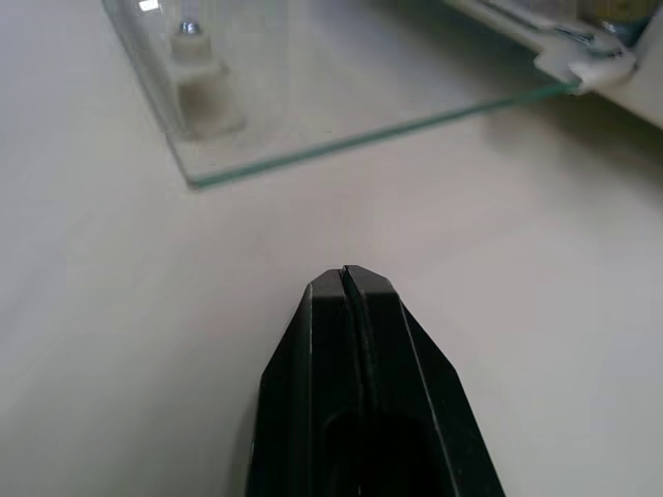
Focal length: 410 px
Along the camera's viewing axis, the spot at pixel <358, 337> is 6.7 centimeters out.
Along the camera's viewing axis, the spot at pixel <355, 323> is 7.0 centimeters out.
Along the camera's viewing axis, the spot at pixel <299, 315> is 7.6 centimeters out.
Along the camera's viewing axis, the spot at pixel <553, 38> is 14.2 centimeters out.
Along the camera's viewing axis, the spot at pixel <571, 77> is 13.3 centimeters out.
Along the camera's viewing axis, the spot at pixel <278, 352> is 7.2 centimeters out.
Along the camera's viewing axis, the spot at pixel <328, 307> is 7.2 centimeters out.
Going straight from the spot at pixel <355, 323> to the spot at pixel <299, 315> covers 1.2 centimeters.
